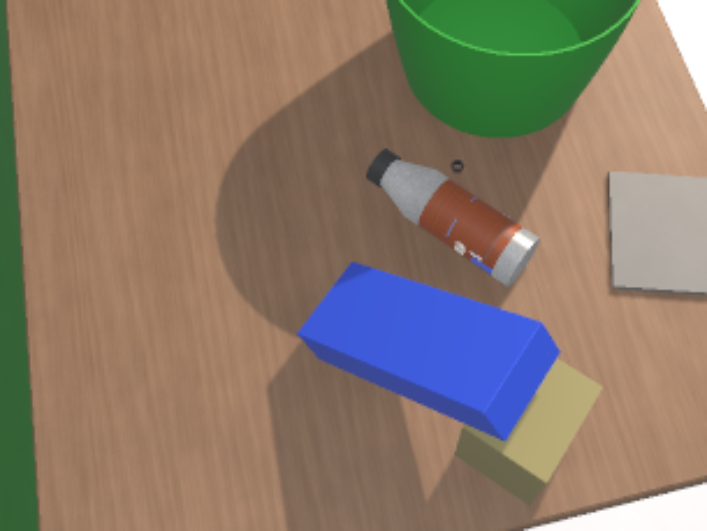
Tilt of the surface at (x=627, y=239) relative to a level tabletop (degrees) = 0
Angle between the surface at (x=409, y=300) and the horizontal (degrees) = 34
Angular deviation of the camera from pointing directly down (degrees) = 23
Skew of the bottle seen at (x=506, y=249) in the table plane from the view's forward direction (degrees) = 48
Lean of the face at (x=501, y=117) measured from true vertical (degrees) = 10
